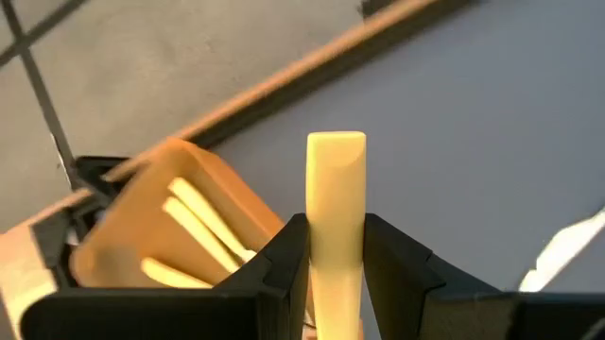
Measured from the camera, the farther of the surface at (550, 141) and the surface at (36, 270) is the surface at (36, 270).
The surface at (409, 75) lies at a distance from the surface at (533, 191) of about 0.155 m.
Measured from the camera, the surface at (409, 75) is 0.299 m away.
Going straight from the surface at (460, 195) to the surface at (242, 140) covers 0.231 m.
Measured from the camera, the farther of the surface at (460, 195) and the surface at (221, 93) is the surface at (221, 93).
